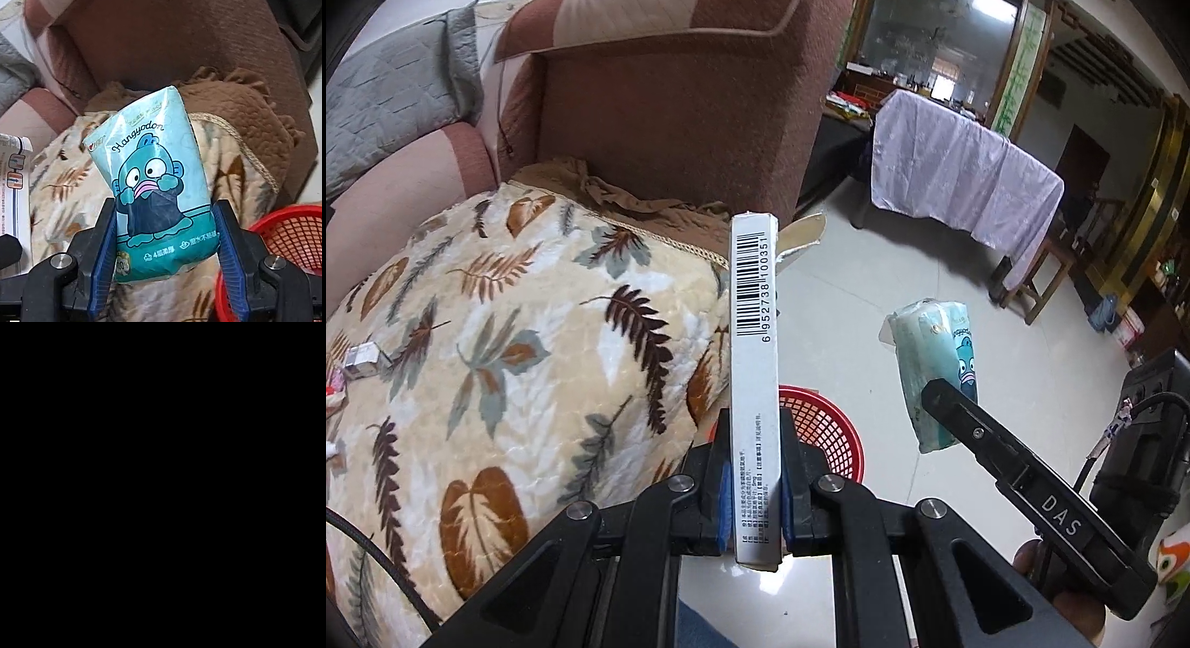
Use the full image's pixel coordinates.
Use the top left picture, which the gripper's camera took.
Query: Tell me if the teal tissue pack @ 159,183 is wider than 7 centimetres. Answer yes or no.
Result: no
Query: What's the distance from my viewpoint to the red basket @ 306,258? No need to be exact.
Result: approx. 42 centimetres
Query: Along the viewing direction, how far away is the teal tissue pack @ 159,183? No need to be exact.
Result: approx. 11 centimetres
